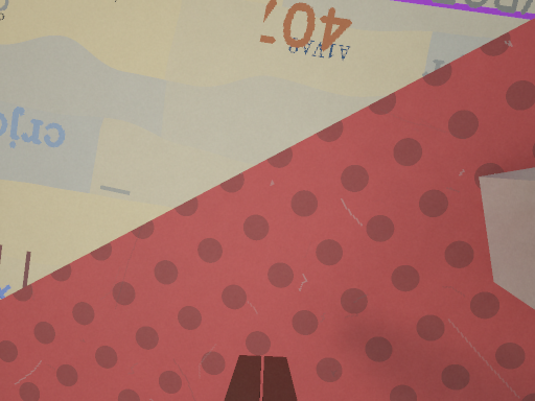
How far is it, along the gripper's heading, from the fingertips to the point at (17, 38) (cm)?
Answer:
About 8.0 centimeters.
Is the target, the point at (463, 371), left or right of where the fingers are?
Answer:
Right.
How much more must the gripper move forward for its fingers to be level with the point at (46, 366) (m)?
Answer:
About 0.052 meters.
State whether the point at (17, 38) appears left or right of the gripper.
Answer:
Left.
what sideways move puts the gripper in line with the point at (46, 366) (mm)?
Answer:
Left: 91 millimeters.
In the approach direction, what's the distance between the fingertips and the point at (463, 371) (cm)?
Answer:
About 3.5 centimeters.
